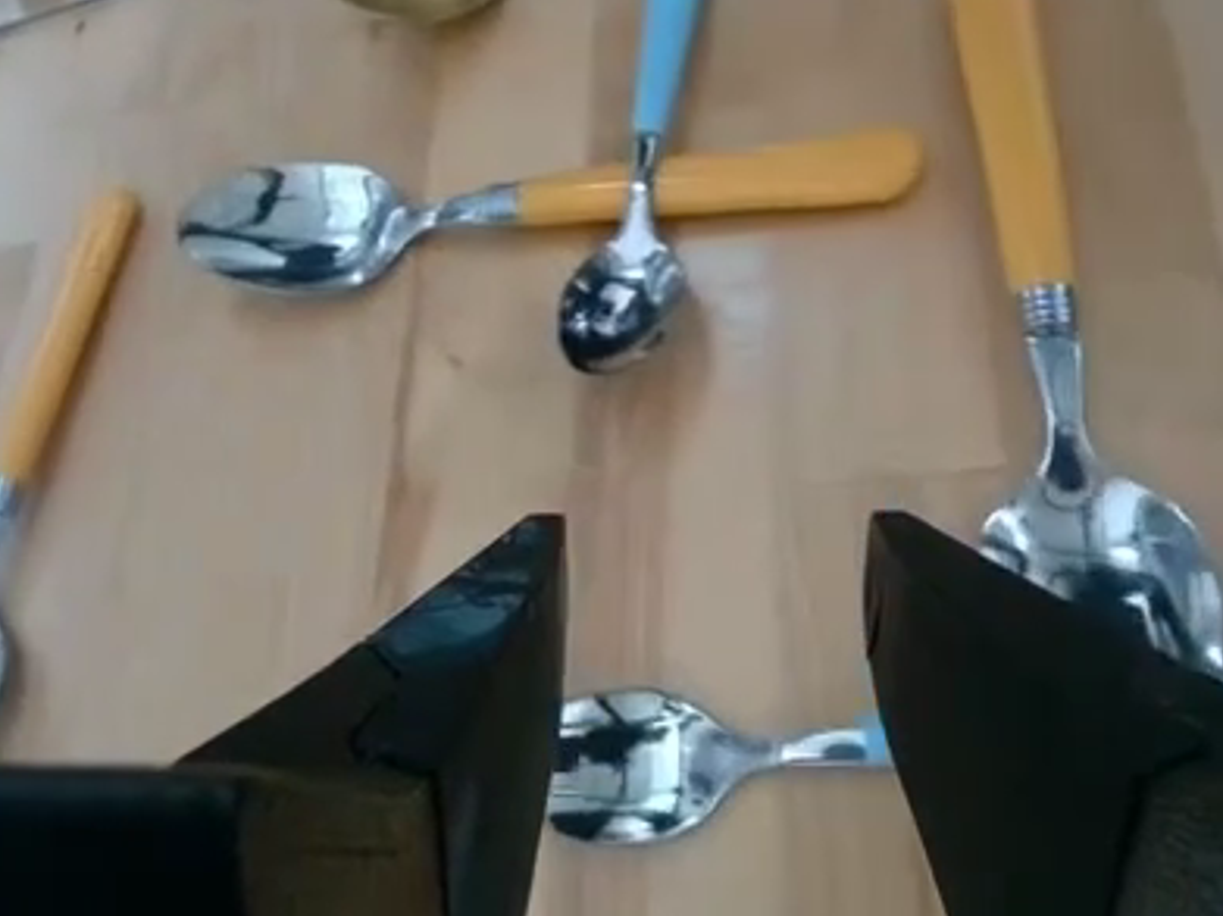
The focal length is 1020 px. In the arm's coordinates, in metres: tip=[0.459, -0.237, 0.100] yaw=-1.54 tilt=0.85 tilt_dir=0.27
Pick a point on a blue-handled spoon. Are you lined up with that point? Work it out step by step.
Blue-handled spoon: pixel (699, 754)
Where the gripper would land if lowered straight down: (803, 717)
Gap right in the picture ≈ -0.020 m
Gap up in the picture ≈ -0.006 m
Picture right, in the arm's axes = (cos(yaw), sin(yaw)) = (cos(-1.54), sin(-1.54)) = (0.031, -1.000)
Picture up, in the arm's axes = (-sin(yaw), cos(yaw)) = (1.000, 0.031)
Move = gap right * picture right + gap up * picture up = -0.020 * (0.031, -1.000) + (-0.006) * (1.000, 0.031) = (-0.007, 0.020) m
Goal = tip + move = (0.459, -0.237) + (-0.007, 0.020) = (0.452, -0.217) m
Distance to move = sqrt((-0.007)^2 + 0.020^2) = 0.021 m
Lined up (within 0.02 m)? 0.021 >= 0.02, so no
